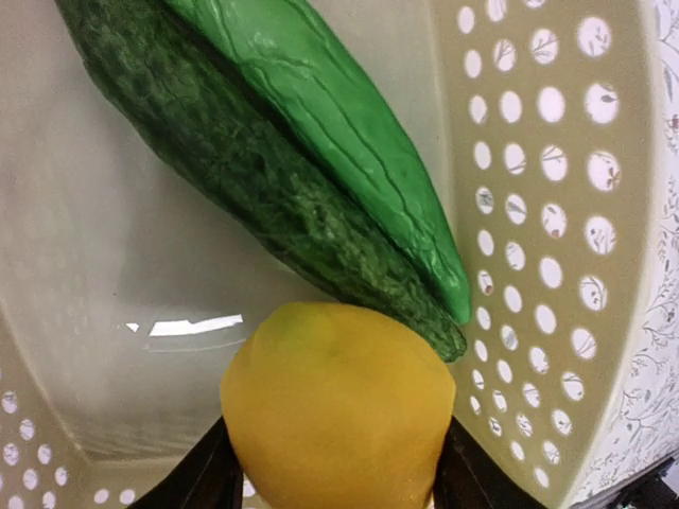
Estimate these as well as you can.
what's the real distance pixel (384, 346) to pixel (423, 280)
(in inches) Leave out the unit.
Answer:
2
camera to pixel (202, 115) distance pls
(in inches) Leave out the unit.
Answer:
3
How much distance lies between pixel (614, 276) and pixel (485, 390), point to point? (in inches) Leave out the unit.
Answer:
3
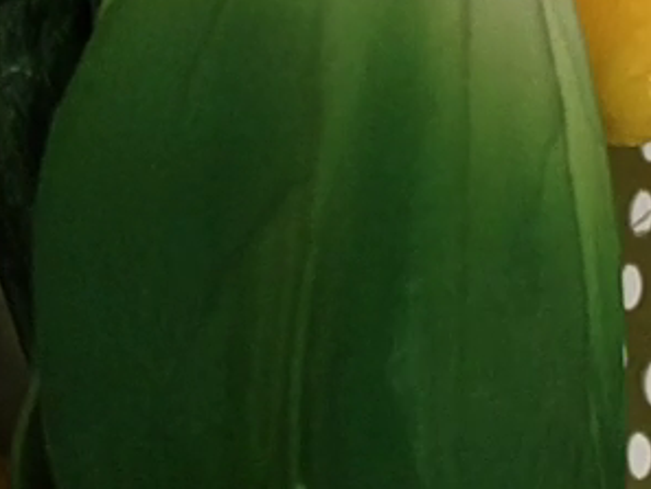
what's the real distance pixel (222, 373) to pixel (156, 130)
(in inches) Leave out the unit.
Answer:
1
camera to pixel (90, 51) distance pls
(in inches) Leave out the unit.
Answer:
3
